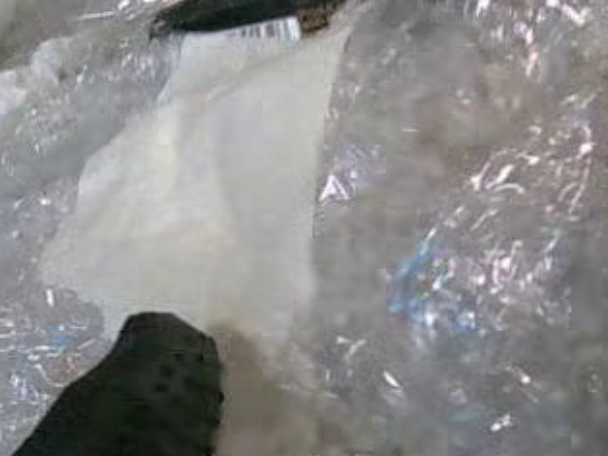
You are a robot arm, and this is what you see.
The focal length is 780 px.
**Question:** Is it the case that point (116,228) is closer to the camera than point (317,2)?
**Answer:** yep

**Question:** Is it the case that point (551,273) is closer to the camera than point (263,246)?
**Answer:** yep

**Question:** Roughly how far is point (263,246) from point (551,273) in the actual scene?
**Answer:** Around 4.2 centimetres, point to point.

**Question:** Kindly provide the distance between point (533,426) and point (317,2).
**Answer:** My estimate is 9.2 centimetres.

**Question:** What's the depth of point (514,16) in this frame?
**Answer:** It's about 10.6 centimetres away.

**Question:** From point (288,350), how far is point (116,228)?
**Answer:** Estimated: 4.1 centimetres.

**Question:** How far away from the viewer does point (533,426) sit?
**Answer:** Approximately 9.4 centimetres.

